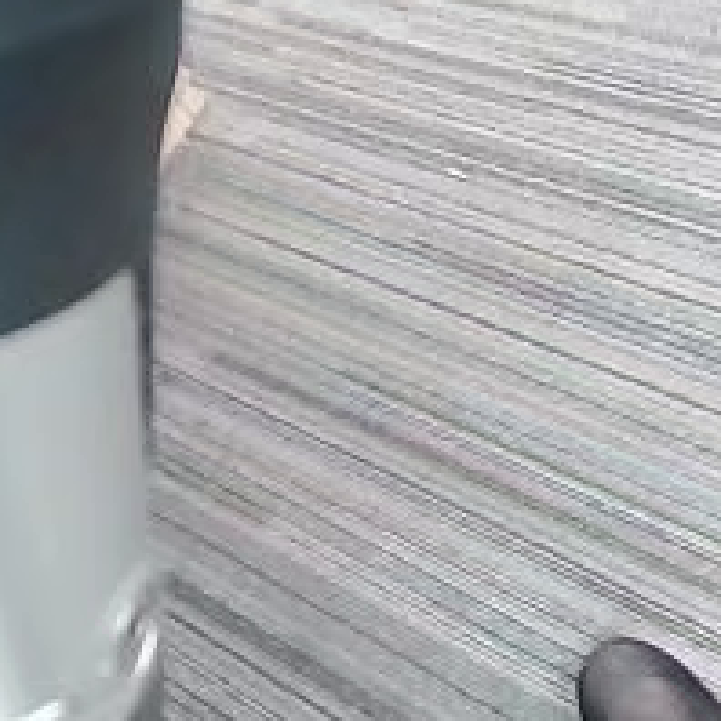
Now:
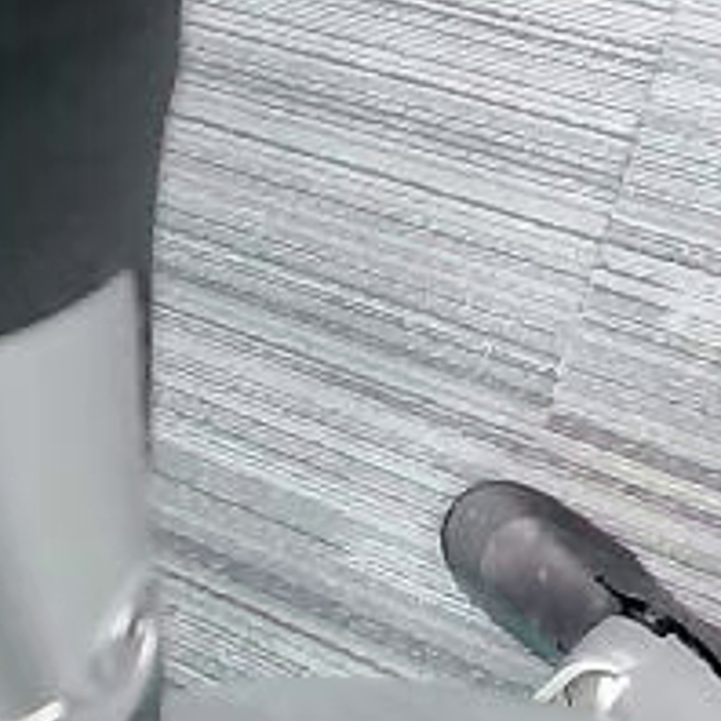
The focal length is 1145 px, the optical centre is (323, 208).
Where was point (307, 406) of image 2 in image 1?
[557, 612]
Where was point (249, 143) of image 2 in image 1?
[515, 342]
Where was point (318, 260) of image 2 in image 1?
[572, 464]
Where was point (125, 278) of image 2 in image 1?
on the gripper
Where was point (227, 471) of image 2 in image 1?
[469, 671]
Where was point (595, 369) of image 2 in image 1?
out of view
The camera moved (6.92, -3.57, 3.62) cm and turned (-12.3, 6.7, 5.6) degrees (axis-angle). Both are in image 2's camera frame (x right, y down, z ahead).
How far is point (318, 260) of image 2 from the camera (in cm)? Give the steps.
In image 1: (572, 464)
Lens distortion: small
Without the rotation = (572, 464) rotated by (12.3, -6.7, -5.6) degrees = (441, 194)
Disparity in x = 441 − 318 = 123 px
Pixels from centre = 441 − 323 = 118 px
Depth = (focal length × move right − pixels from centre × move ahead) / disparity = (1145 × 6.92 − 118 × 3.62) / 123 = (7923.4 − 427.16) / 123 = 7496.24 / 123 = 60.9 cm
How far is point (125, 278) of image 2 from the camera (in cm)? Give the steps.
In image 1: it moves with the camera, so can't triangulate
Depth by eye ≈ 6.9 cm
